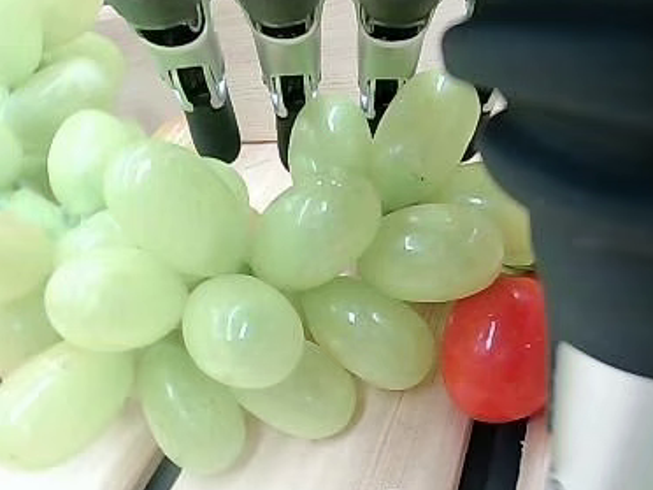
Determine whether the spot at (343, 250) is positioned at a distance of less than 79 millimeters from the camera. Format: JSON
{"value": false}
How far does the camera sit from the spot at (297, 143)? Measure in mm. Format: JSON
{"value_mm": 154}
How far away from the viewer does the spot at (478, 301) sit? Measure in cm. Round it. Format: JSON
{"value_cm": 13}
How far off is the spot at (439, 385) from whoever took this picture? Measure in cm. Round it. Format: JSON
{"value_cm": 14}
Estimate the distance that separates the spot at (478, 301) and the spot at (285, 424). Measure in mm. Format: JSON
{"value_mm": 55}
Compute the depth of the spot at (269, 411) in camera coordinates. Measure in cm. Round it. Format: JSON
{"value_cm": 13}
